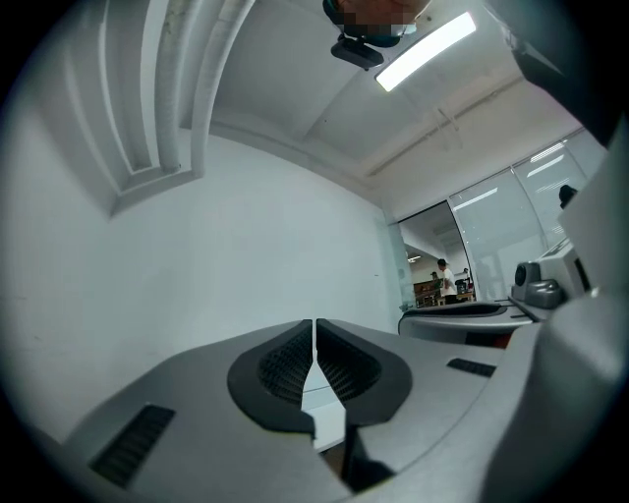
how much behind the spot at pixel (242,203) is the spot at pixel (395,132)
I need it in cm. Answer: Around 85 cm, I think.
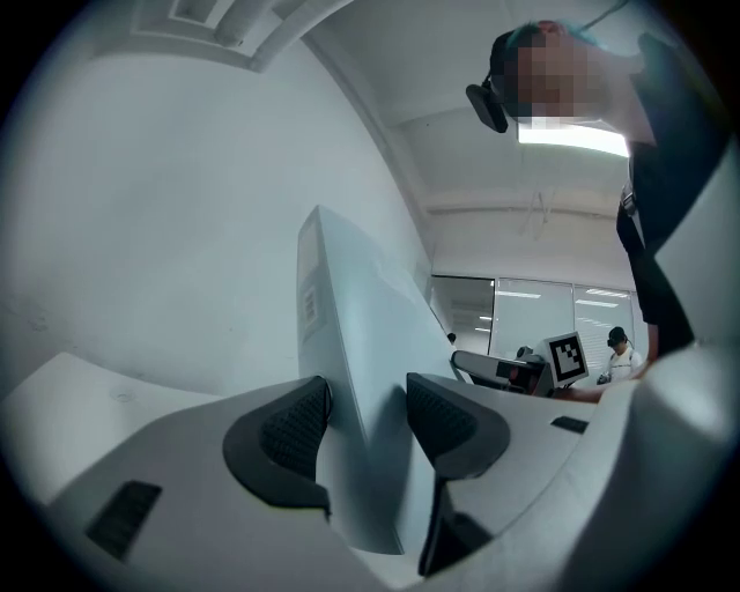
how much behind the spot at pixel (295,143) is the spot at pixel (429,288)
I need it in cm. Answer: Around 188 cm, I think.
